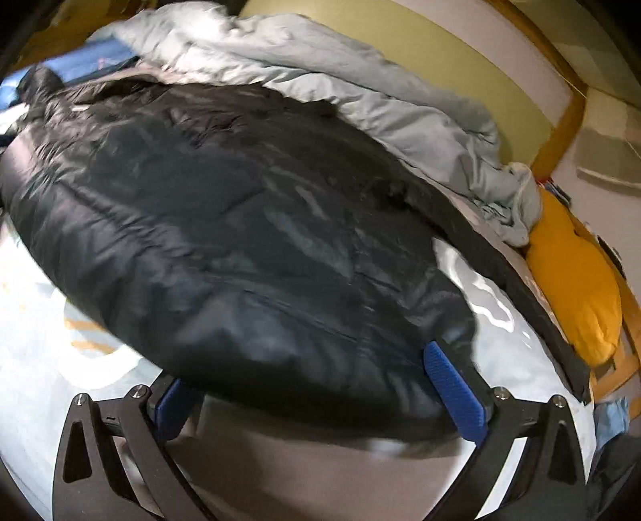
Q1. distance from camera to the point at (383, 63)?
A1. Somewhere near 477 millimetres.

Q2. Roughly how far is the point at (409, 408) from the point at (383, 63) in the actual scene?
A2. They're about 734 millimetres apart.

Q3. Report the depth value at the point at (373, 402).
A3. I'd say 84 millimetres.

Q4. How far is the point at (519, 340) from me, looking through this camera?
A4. 220 millimetres or so.

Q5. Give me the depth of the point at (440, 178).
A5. Close to 558 millimetres.

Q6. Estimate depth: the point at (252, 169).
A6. It's roughly 192 millimetres from the lens.

